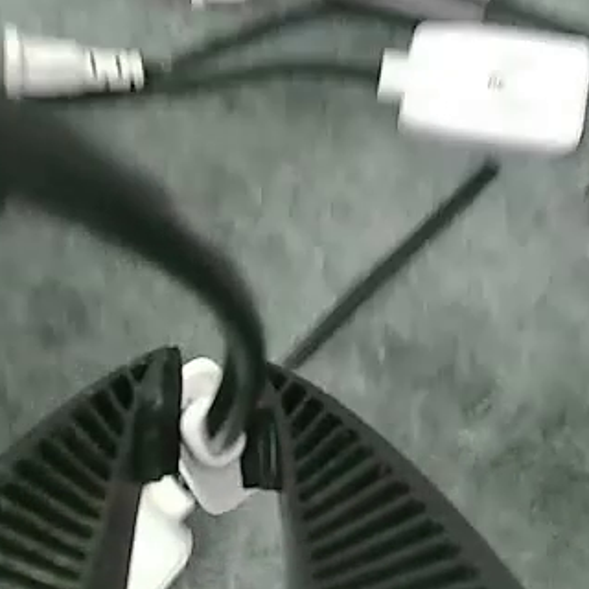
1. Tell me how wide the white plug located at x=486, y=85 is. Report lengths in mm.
That'd be about 34 mm.
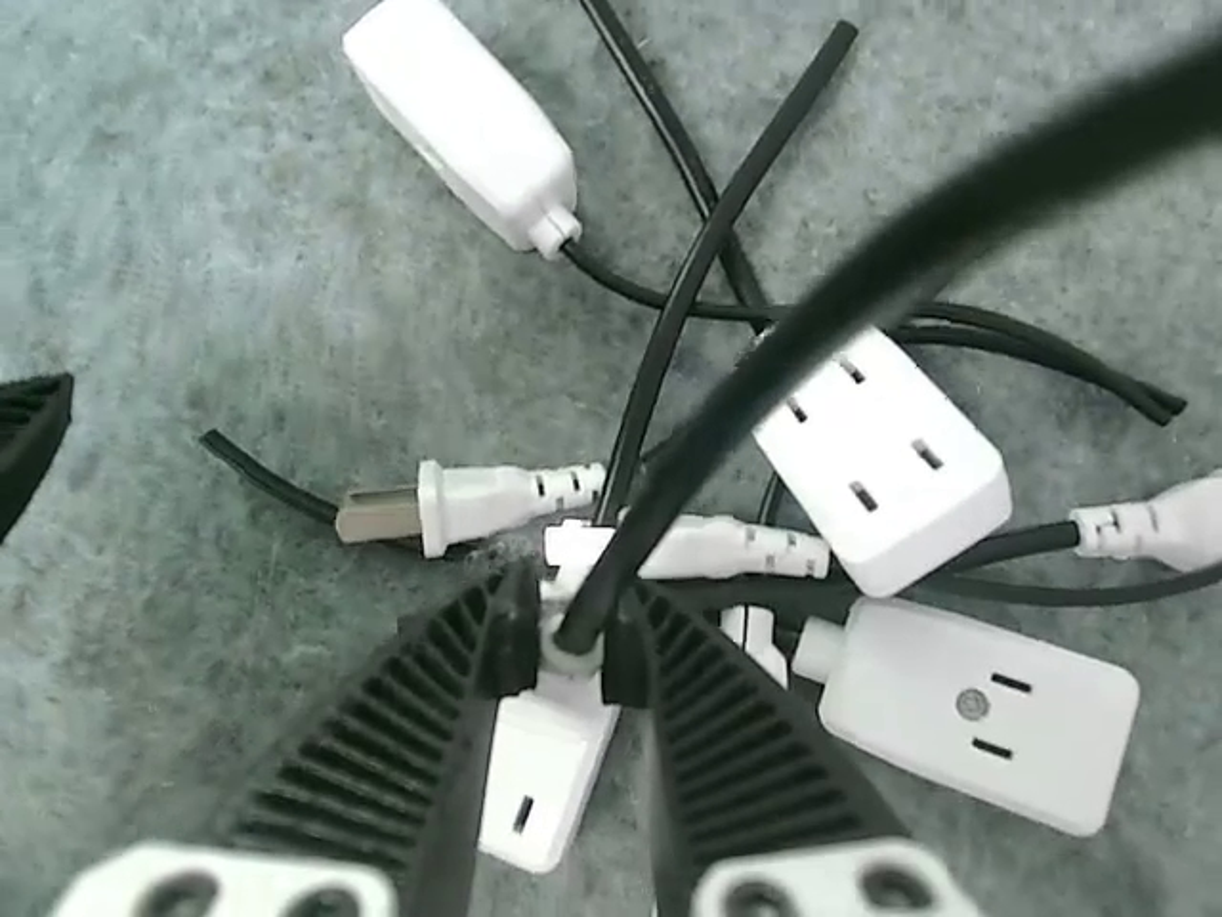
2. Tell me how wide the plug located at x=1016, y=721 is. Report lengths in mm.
That'd be about 27 mm.
